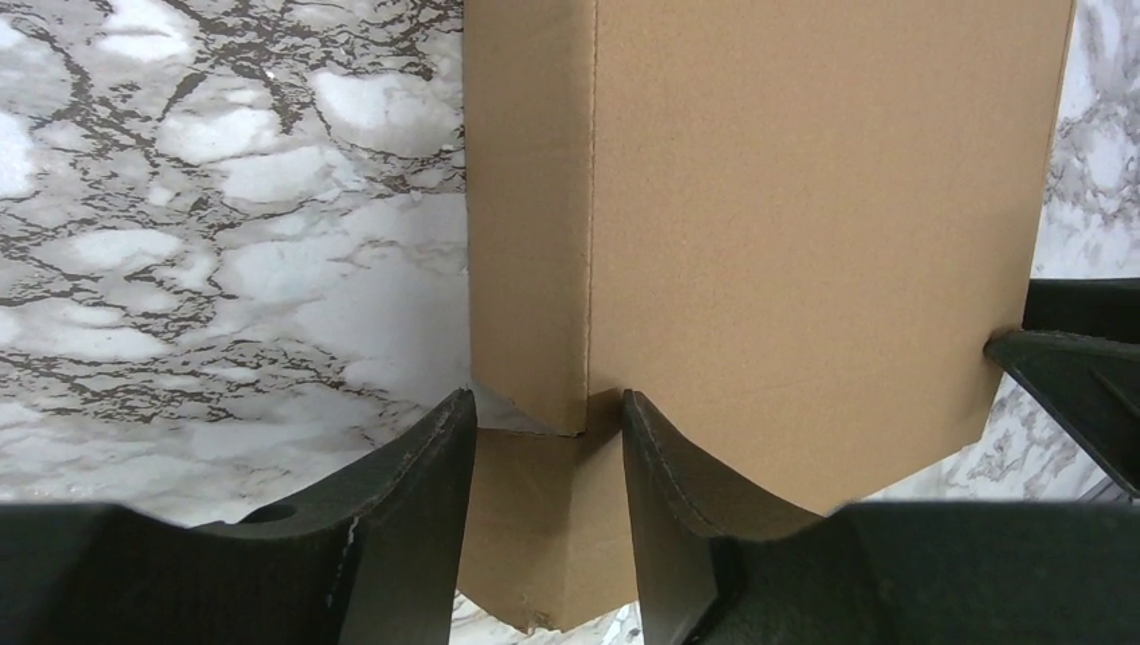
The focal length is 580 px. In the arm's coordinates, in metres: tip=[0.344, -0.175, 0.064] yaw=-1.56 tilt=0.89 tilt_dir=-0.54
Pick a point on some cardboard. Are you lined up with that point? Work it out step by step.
Cardboard: pixel (757, 164)
Going straight down, the gripper lands at: (547, 403)
Gap right in the image ~ 0.060 m
Gap up in the image ~ 0.062 m
Image right, in the arm's axes = (cos(yaw), sin(yaw)) = (cos(-1.56), sin(-1.56)) = (0.011, -1.000)
Image up, in the arm's axes = (-sin(yaw), cos(yaw)) = (1.000, 0.011)
Move = gap right * image right + gap up * image up = 0.060 * (0.011, -1.000) + 0.062 * (1.000, 0.011) = (0.063, -0.059) m
Goal = tip + move = (0.344, -0.175) + (0.063, -0.059) = (0.407, -0.234) m
Distance to move = sqrt(0.063**2 + (-0.059)**2) = 0.086 m
Lined up (within 0.02 m)? 0.086 >= 0.02, so no
